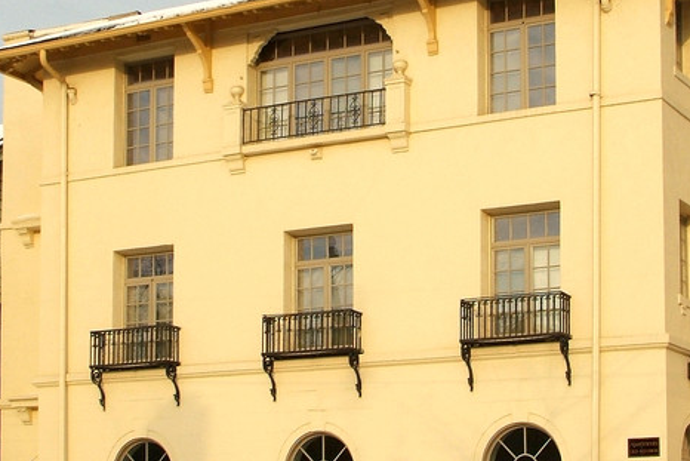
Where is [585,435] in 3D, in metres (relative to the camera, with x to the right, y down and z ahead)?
(3.63, 3.09, 25.07)

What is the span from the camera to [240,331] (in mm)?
28809

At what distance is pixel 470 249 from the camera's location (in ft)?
87.5

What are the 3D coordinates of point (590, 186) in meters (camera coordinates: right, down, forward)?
(3.78, -0.69, 25.69)

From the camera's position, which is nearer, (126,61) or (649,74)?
(649,74)

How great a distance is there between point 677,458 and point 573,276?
3206mm

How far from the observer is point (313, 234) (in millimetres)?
28721

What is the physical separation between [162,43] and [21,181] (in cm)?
523

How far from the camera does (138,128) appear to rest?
1231 inches

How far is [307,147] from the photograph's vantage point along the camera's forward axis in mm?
28514

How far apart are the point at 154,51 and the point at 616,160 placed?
9442mm

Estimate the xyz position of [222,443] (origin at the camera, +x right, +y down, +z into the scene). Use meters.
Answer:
(-2.06, 3.61, 28.59)

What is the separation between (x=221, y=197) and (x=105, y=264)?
8.83ft

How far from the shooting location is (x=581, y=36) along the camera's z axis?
2626 centimetres

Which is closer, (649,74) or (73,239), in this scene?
(649,74)

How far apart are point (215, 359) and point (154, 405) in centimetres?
146

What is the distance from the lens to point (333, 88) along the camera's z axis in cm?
2888

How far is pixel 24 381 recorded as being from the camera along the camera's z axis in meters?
32.8

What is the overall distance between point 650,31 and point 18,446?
14.6m

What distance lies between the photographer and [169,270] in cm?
3029
